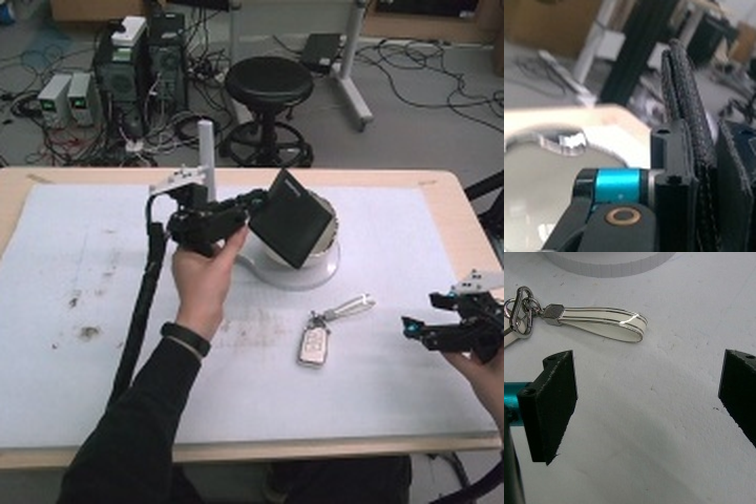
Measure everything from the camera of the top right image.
Of pixel (504, 51) and the wallet seen at (707, 238), the one with the larger depth is pixel (504, 51).
The depth of pixel (577, 45) is 9 ft.
In this photo, of pixel (734, 169) and pixel (551, 34), the more distant one is pixel (551, 34).
